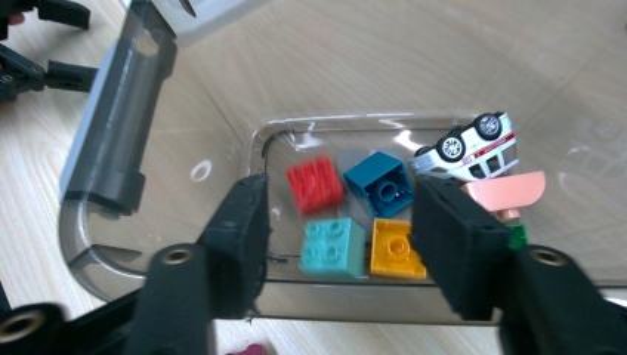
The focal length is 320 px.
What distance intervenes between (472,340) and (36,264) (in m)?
0.311

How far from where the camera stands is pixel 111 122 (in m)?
0.130

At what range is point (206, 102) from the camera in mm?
202

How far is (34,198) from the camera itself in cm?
26.3

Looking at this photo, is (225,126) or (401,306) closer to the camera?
(401,306)

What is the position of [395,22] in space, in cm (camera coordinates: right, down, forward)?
(7.7, -14.3, 29.6)

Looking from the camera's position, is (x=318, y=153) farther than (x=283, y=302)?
Yes

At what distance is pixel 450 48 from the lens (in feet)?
0.916

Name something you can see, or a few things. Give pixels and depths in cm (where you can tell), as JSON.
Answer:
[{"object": "blue brick", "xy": [379, 182], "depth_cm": 20.9}, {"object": "red brick", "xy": [315, 182], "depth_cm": 21.5}, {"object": "teal brick", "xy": [333, 247]}, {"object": "yellow brick", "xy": [395, 247], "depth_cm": 19.5}, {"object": "upturned white toy car", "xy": [473, 145], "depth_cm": 19.3}]

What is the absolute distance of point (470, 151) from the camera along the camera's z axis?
0.193 m

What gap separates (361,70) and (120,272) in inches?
9.44

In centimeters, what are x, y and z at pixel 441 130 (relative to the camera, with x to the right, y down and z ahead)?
(9.9, -3.6, 24.7)

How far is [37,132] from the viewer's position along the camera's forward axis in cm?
28.9

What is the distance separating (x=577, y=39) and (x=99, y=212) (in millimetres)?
237

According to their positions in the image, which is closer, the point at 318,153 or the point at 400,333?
the point at 400,333

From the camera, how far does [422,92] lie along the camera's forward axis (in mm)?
263

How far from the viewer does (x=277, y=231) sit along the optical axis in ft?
0.755

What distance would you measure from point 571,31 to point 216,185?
225mm
